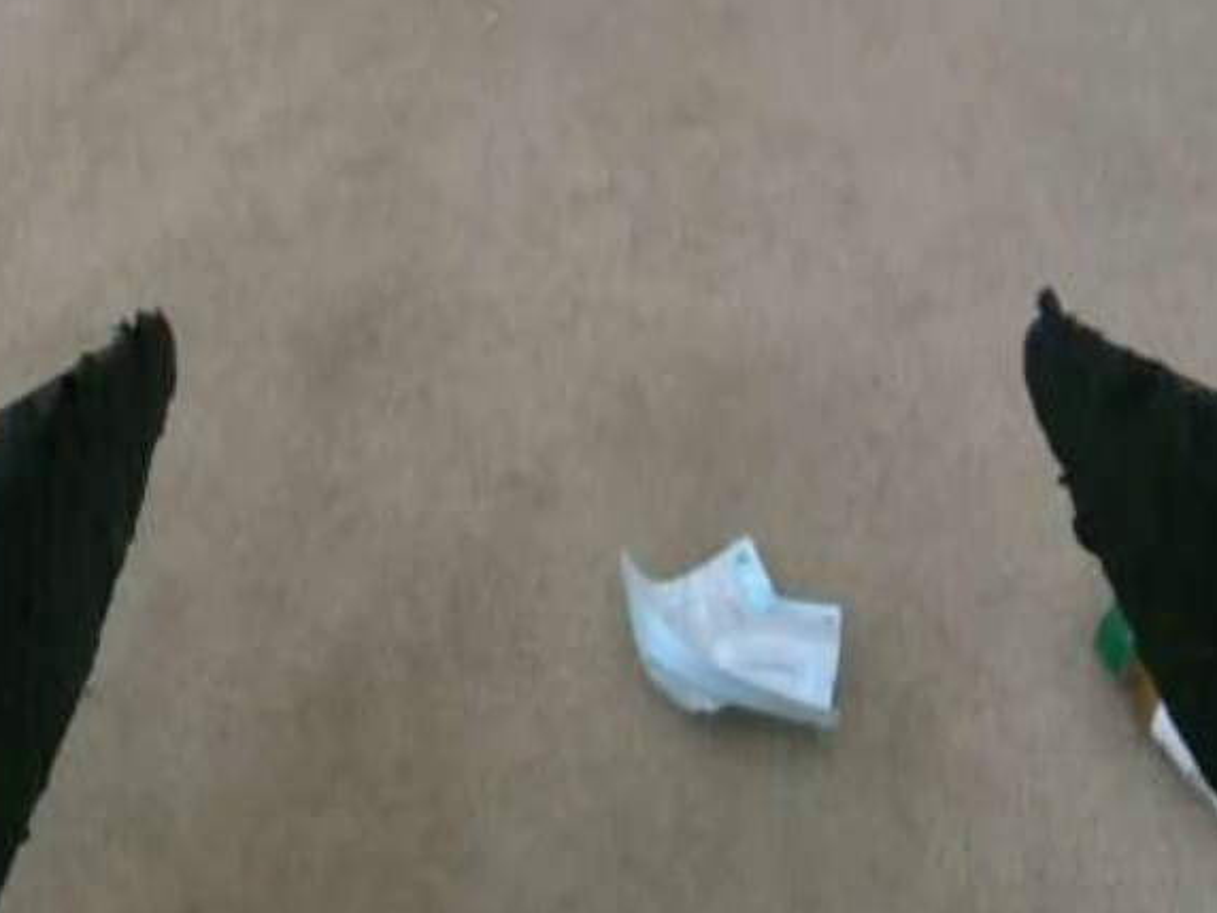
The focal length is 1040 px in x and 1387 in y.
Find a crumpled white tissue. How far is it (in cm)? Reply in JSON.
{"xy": [735, 635], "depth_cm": 55.8}
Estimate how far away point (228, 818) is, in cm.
56.9
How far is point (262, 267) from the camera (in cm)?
87.2
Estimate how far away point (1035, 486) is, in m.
0.623
